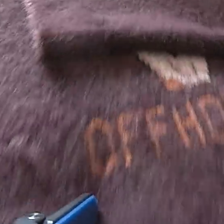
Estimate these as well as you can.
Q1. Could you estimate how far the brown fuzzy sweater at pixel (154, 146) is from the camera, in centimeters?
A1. 16.9

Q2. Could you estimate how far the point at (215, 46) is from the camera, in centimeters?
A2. 21.1

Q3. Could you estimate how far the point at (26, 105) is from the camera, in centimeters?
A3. 18.9

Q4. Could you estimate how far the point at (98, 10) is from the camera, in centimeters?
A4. 23.0

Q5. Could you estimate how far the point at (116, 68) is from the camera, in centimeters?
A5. 20.6

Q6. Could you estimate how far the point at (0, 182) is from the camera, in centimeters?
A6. 15.8

